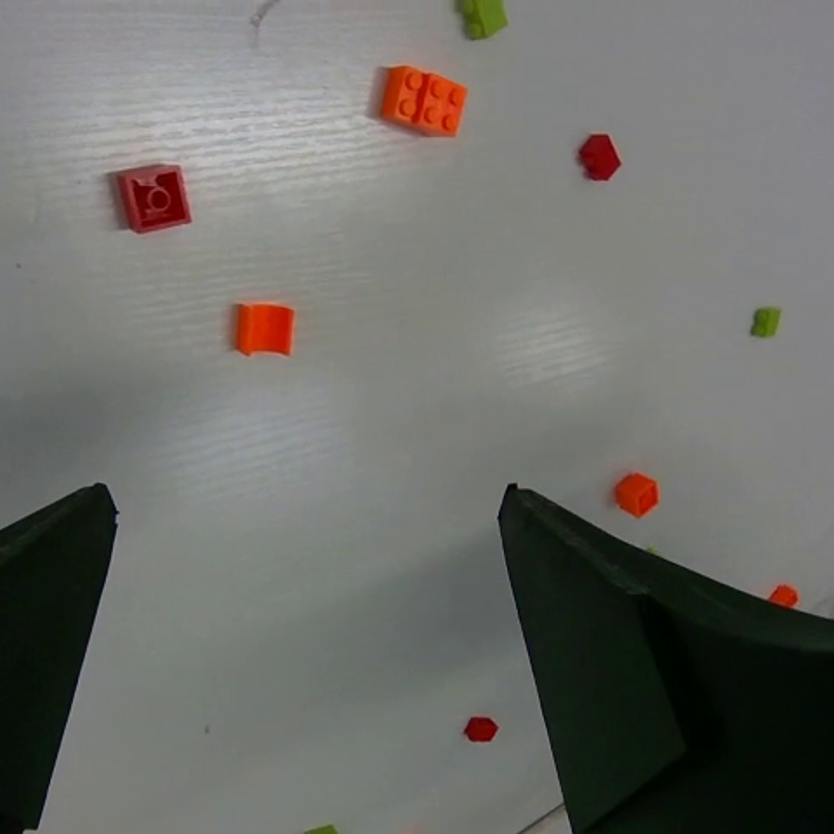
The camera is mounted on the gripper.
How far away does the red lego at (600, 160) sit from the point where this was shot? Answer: Approx. 272 mm.
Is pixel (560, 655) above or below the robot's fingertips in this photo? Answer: Below.
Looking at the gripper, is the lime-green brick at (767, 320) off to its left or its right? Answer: Right.
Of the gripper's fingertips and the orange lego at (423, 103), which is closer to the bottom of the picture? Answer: The gripper's fingertips.
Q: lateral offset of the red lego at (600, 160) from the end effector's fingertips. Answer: Right 115 mm.
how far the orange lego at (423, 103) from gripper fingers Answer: Approx. 143 mm.
